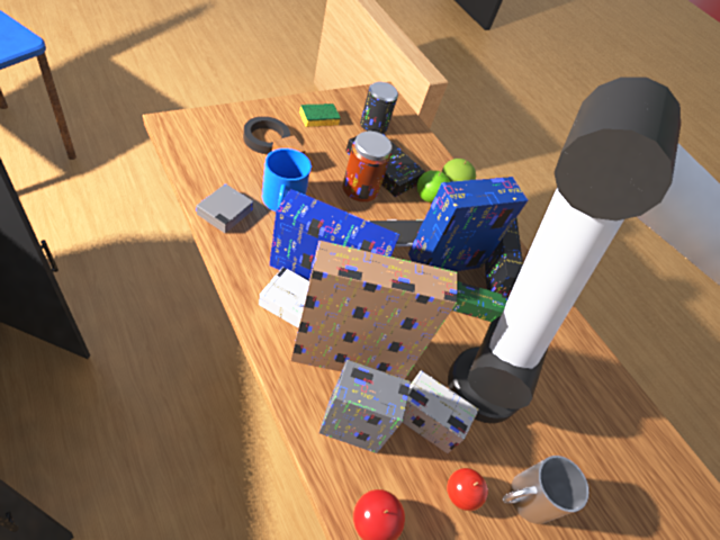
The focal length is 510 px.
Is the box near (438, 413) at less than 100 cm from the camera? Yes.
How far from the jar near (367, 167) is the box near (438, 413)? A rough figure will do. Answer in a sentence. Taking depth into account, the box near (438, 413) and the jar near (367, 167) are 52 cm apart.
What's the depth to the point at (331, 225)? A rough figure will do. Answer in a sentence. In this image, the depth of the point at (331, 225) is roughly 87 cm.
Looking at this photo, is the jar near (367, 167) or the sponge near (320, 115) farther from where the picture was taken? Answer in a sentence. Looking at the jar near (367, 167) and the sponge near (320, 115), the one further back is the sponge.
camera to the point at (491, 314) distance pls
A rough figure will do. Answer in a sentence. Measured from the camera, the point at (491, 314) is 100 cm away.
At what distance from the camera does the point at (309, 538) appear? A rough figure will do. Answer in a sentence. The distance from the camera to the point at (309, 538) is 133 cm.
How far do you reckon the point at (309, 538) is from the point at (329, 416)? A rough figure will do. Answer in a sentence. The distance from the point at (309, 538) to the point at (329, 416) is 76 cm.
the point at (531, 376) or the point at (29, 459) nearer to camera
Answer in a sentence. The point at (531, 376) and the point at (29, 459) differ in depth, and the closer of them is the point at (531, 376).
